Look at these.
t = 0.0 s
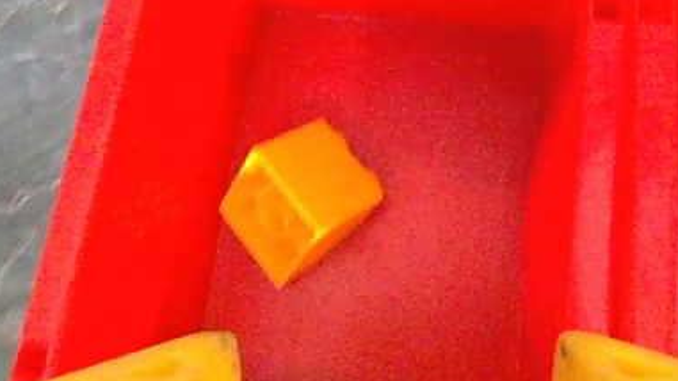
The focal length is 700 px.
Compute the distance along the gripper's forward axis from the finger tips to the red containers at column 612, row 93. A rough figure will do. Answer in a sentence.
In the gripper's forward direction, the gap from the tips to the red containers at column 612, row 93 measures 7 cm.
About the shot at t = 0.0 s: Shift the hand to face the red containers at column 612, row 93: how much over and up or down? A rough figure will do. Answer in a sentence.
The horizontal and vertical correction to target the red containers at column 612, row 93 is 5 cm right and 1 cm up.
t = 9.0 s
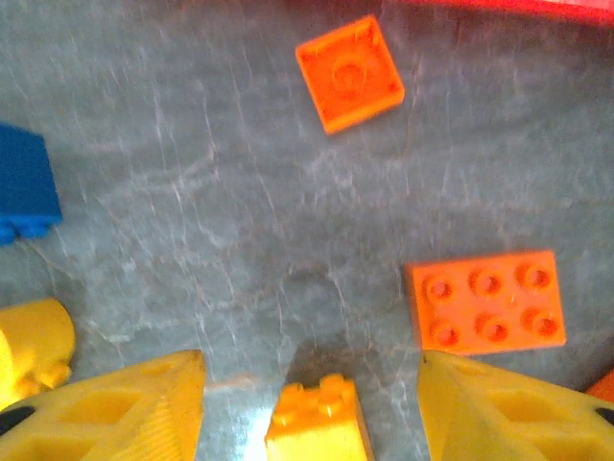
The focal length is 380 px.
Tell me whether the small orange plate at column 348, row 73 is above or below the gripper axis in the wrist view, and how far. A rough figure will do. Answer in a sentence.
The TCP, moving up or down in the tool frame to center on the small orange plate at column 348, row 73, needs to go 6 cm up.
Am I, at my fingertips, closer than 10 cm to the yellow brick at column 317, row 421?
yes
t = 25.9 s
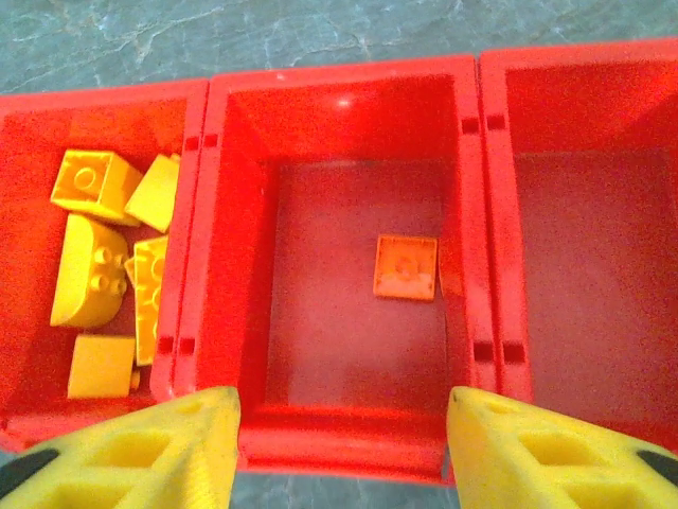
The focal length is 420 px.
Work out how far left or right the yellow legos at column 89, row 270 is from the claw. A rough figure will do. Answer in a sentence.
The side-to-side move that centers the gripper on the yellow legos at column 89, row 270 is 14 cm left.
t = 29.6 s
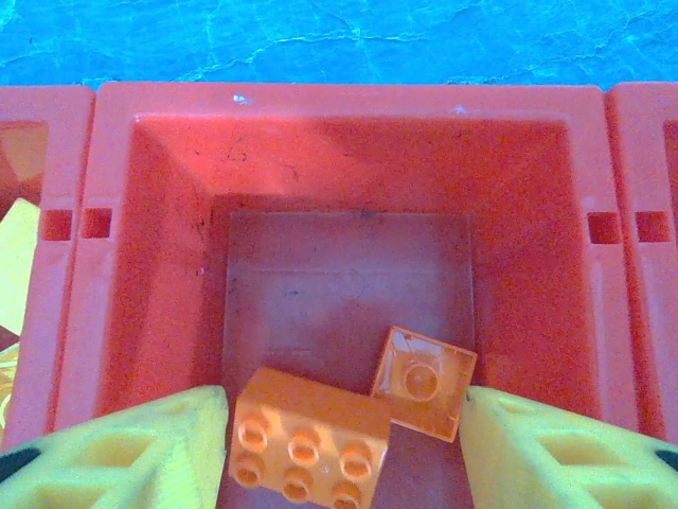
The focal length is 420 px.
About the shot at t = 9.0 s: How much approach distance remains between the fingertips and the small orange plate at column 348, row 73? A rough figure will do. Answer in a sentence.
The fingertips would draw level with the small orange plate at column 348, row 73 after a forward move of 8 cm.
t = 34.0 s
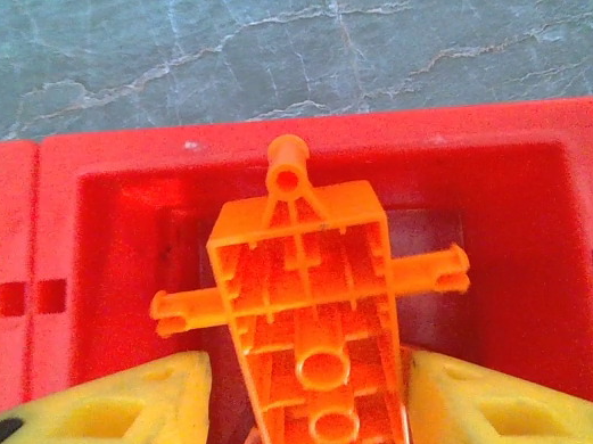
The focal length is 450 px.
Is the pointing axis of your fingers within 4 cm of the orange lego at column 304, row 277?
yes
